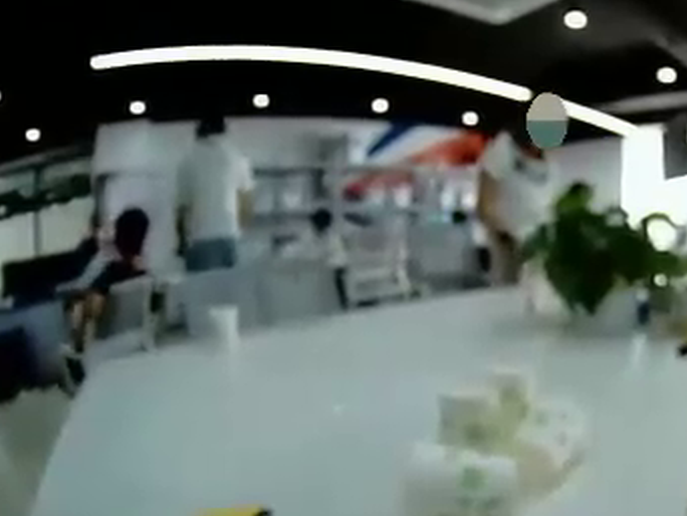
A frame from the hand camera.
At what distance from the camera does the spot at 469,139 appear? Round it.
6.2 m
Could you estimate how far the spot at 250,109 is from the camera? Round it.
5.1 m
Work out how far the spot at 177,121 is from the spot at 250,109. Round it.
0.9 m
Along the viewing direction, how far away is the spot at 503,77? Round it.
4.7 m
